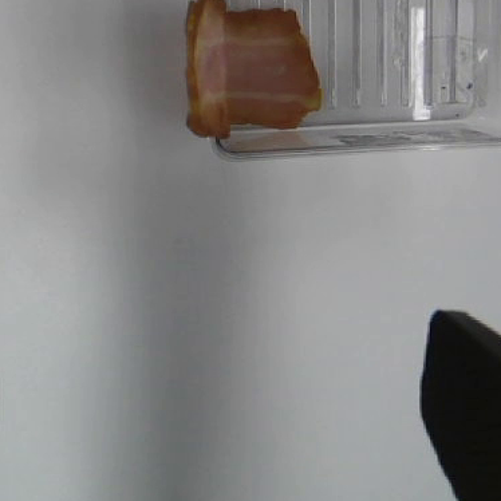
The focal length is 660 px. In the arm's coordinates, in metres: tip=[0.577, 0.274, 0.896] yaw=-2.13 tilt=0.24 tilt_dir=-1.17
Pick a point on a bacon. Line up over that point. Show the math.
Bacon: pixel (249, 71)
Where the gripper would land: (145, 196)
Gap right in the picture ≈ 0.043 m
Gap up in the picture ≈ 0.053 m
Picture right, in the arm's axes = (cos(yaw), sin(yaw)) = (cos(-2.13), sin(-2.13)) = (-0.531, -0.848)
Picture up, in the arm's axes = (-sin(yaw), cos(yaw)) = (0.848, -0.531)
Move = gap right × picture right + gap up × picture up = 0.043 × (-0.531, -0.848) + 0.053 × (0.848, -0.531) = (0.022, -0.065) m
Target = tip + move = (0.577, 0.274) + (0.022, -0.065) = (0.599, 0.209) m
Length of the move = √(0.022² + (-0.065)²) = 0.069 m
Already lined up (within 0.02 m)? 0.069 ≥ 0.02, so no
